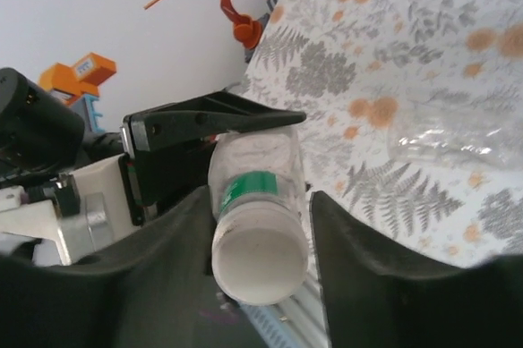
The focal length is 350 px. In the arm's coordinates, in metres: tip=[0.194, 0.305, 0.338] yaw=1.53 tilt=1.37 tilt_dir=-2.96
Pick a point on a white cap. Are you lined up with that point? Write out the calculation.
White cap: at (258, 263)
Where the gripper would land if lowered straight down: (267, 196)
Gap right in the image ≈ -0.002 m
Gap up in the image ≈ -0.028 m
Image right, in the arm's axes = (cos(yaw), sin(yaw)) = (cos(1.53), sin(1.53)) = (0.041, 0.999)
Image up, in the arm's axes = (-sin(yaw), cos(yaw)) = (-0.999, 0.041)
Move = gap right × image right + gap up × image up = -0.002 × (0.041, 0.999) + (-0.028) × (-0.999, 0.041) = (0.028, -0.003) m
Target = tip + move = (0.194, 0.305) + (0.028, -0.003) = (0.222, 0.302) m
Length of the move = √(0.028² + (-0.003)²) = 0.028 m
Lined up (within 0.02 m)? 0.028 ≥ 0.02, so no
